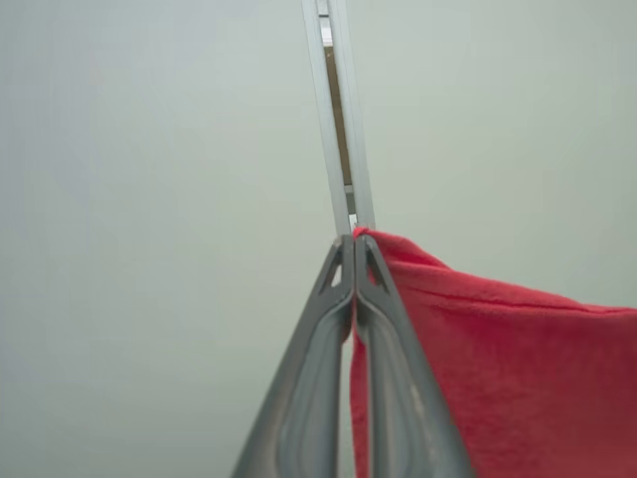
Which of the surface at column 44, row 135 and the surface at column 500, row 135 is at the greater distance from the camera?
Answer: surface at column 500, row 135
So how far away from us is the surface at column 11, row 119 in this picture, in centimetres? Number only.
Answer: 57.4
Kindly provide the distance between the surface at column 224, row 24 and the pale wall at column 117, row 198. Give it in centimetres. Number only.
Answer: 39.1
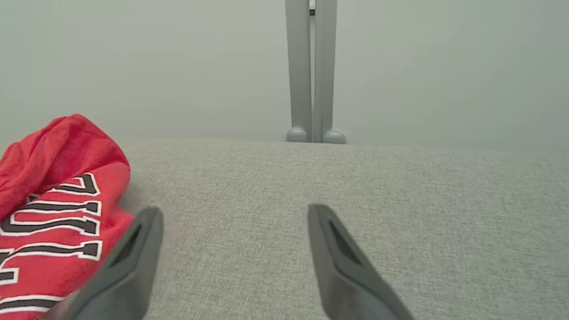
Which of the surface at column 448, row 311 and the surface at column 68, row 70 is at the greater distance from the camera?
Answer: surface at column 68, row 70
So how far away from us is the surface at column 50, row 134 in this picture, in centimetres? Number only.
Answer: 23.4
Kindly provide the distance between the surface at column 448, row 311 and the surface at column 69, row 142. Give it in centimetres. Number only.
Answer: 26.8
